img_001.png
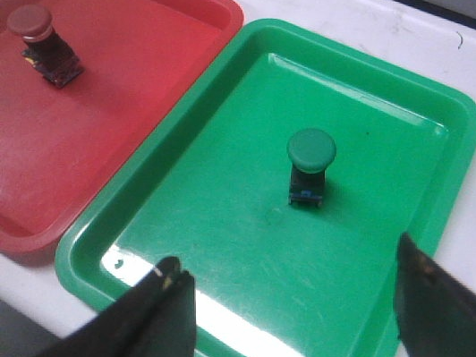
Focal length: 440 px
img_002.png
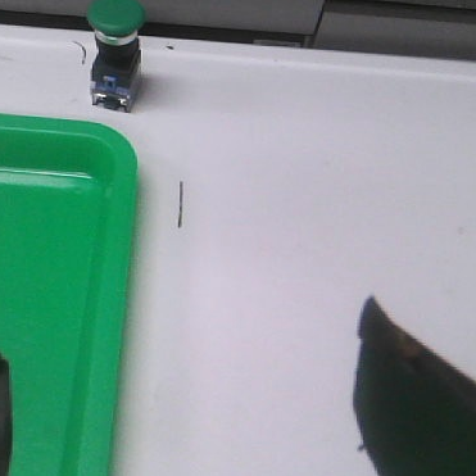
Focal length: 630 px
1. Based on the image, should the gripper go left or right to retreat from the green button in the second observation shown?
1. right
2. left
1
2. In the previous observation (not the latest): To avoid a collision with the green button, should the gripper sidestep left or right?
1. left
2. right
1
